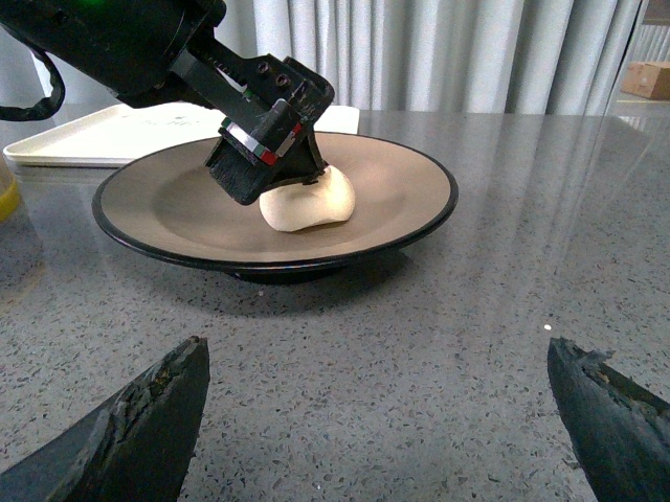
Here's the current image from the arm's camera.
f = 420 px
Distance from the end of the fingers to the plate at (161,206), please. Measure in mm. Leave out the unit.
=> 206
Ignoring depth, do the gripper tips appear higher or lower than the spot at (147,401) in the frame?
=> higher
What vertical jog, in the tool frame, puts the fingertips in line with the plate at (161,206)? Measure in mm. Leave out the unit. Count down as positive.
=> 34
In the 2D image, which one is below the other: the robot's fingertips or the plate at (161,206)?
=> the robot's fingertips
